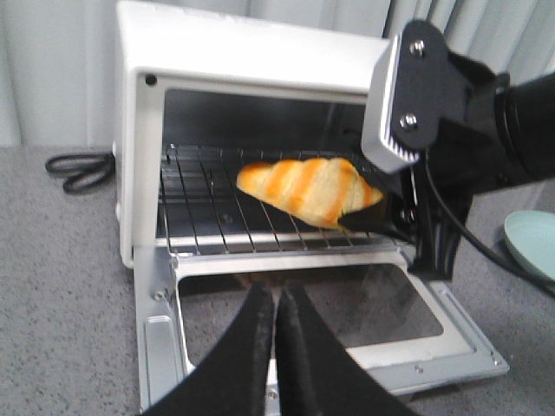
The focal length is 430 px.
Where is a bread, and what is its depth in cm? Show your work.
Pixel: (318, 190)
Endpoints: (310, 159), (310, 224)
Size in pixels = 224 - 159 = 65 px
Physical size ≈ 6.1 cm
Depth = focal length * physical size / size in pixels = 430 * 6.1 / 65 = 40.4 cm
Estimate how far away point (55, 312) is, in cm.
35.3
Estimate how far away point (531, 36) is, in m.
0.81
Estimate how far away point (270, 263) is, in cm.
39.6
